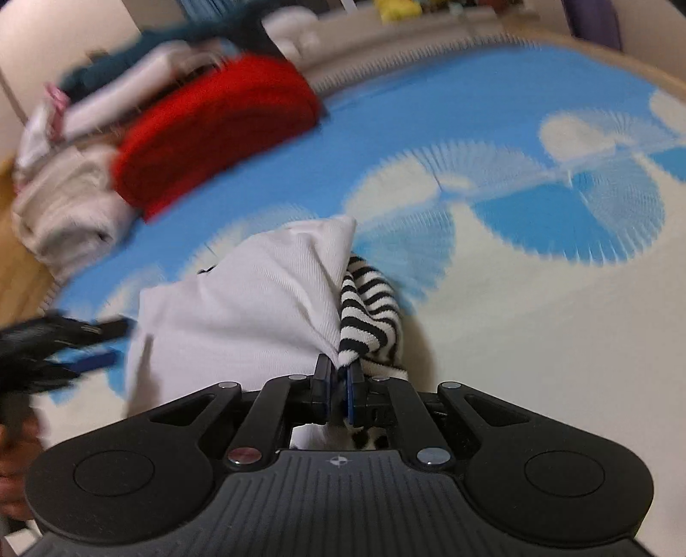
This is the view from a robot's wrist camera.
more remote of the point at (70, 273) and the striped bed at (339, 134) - Not found
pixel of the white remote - Not in view
